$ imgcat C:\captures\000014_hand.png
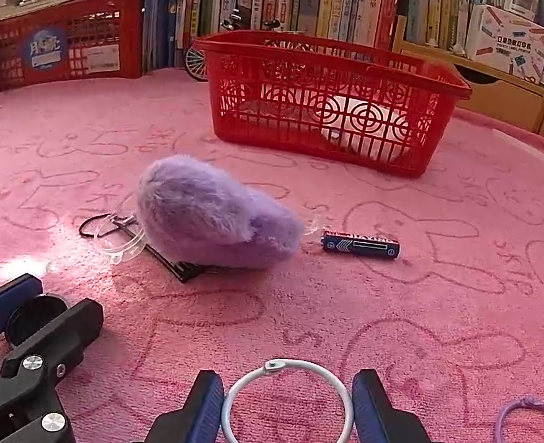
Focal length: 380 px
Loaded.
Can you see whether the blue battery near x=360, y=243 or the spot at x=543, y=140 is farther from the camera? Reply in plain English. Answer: Of the blue battery near x=360, y=243 and the spot at x=543, y=140, the camera is farther from the spot at x=543, y=140.
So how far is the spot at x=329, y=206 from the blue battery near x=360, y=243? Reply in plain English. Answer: The estimated distance from the blue battery near x=360, y=243 to the spot at x=329, y=206 is 0.049 m.
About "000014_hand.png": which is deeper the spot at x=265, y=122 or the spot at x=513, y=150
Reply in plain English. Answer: Between the spot at x=265, y=122 and the spot at x=513, y=150, the more distant from the lens is the spot at x=513, y=150.
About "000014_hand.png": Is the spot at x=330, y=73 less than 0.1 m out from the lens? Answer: No
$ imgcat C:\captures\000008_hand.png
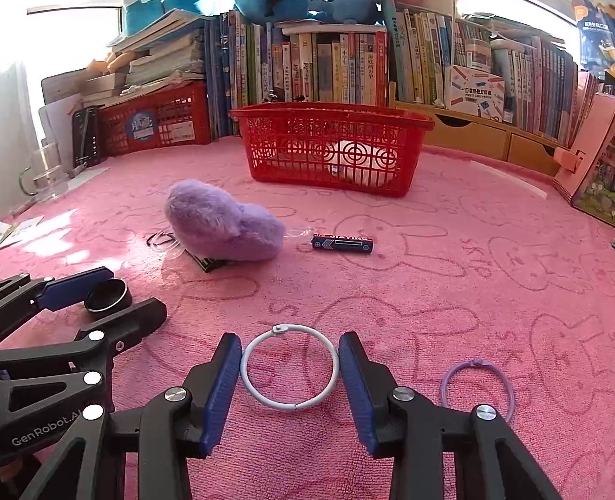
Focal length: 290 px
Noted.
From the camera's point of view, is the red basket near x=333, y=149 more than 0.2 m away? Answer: Yes
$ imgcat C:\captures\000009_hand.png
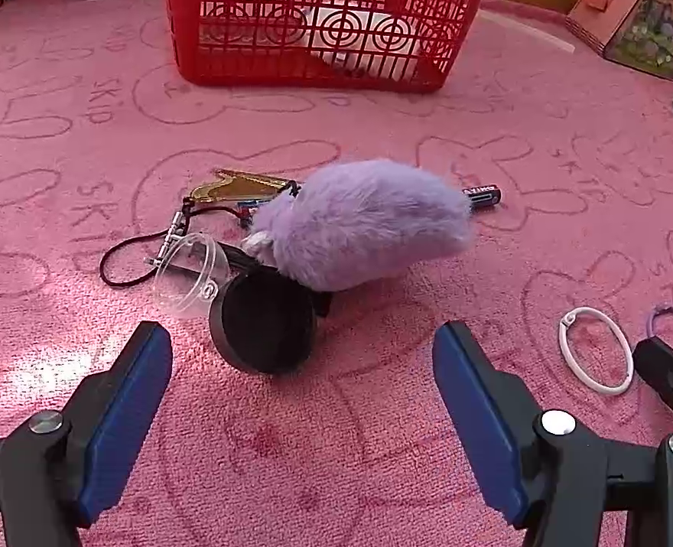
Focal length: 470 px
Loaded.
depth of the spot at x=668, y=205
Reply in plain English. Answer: The distance from the camera to the spot at x=668, y=205 is 0.269 m.
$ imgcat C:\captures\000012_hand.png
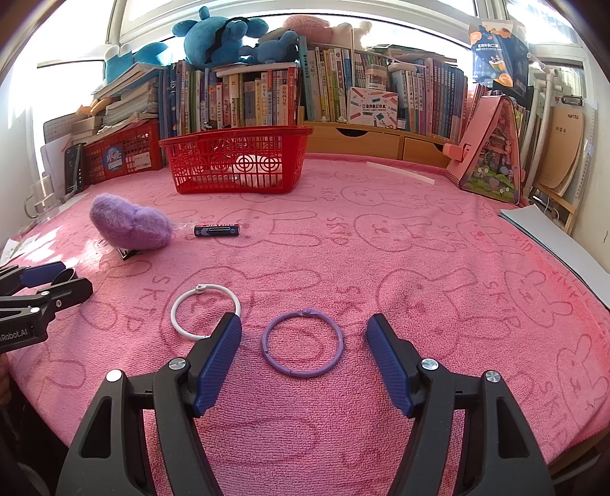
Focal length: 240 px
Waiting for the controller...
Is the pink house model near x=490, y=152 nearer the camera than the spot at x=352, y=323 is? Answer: No
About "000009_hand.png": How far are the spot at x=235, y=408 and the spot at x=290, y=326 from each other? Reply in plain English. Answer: A straight line from the spot at x=235, y=408 to the spot at x=290, y=326 would be 0.031 m long.
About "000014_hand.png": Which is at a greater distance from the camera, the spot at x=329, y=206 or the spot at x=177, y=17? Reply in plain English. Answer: When the spot at x=329, y=206 and the spot at x=177, y=17 are compared by camera distance, the farther is the spot at x=177, y=17.
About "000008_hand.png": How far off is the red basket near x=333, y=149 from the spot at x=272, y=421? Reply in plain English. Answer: A straight line from the spot at x=272, y=421 to the red basket near x=333, y=149 would be 0.245 m long.
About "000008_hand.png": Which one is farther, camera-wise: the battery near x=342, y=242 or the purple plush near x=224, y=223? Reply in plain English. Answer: Of the two, the battery near x=342, y=242 and the purple plush near x=224, y=223, the farther is the battery.
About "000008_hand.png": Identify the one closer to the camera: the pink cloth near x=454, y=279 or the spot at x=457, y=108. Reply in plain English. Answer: In the comparison between the pink cloth near x=454, y=279 and the spot at x=457, y=108, the closer to the camera is the pink cloth near x=454, y=279.
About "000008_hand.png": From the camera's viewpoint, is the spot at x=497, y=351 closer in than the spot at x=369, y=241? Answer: Yes
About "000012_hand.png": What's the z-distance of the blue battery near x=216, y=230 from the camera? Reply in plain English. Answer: From the lens, the blue battery near x=216, y=230 is about 0.197 m away.
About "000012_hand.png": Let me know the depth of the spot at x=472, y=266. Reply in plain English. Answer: Seen from the camera, the spot at x=472, y=266 lies at a depth of 0.173 m.
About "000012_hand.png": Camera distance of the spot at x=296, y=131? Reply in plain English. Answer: The spot at x=296, y=131 appears at a camera distance of 0.240 m.
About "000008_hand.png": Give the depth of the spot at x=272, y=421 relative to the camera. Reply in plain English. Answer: The camera is separated from the spot at x=272, y=421 by 0.100 m.
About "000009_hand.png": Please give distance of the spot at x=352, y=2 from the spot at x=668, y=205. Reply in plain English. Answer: The estimated distance from the spot at x=668, y=205 to the spot at x=352, y=2 is 0.254 m.
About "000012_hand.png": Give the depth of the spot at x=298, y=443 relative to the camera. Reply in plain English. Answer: The depth of the spot at x=298, y=443 is 0.073 m.
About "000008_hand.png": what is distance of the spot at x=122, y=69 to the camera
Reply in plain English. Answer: The estimated depth of the spot at x=122, y=69 from the camera is 0.483 m.
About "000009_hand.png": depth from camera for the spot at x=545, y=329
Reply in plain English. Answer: The depth at the spot at x=545, y=329 is 0.178 m.
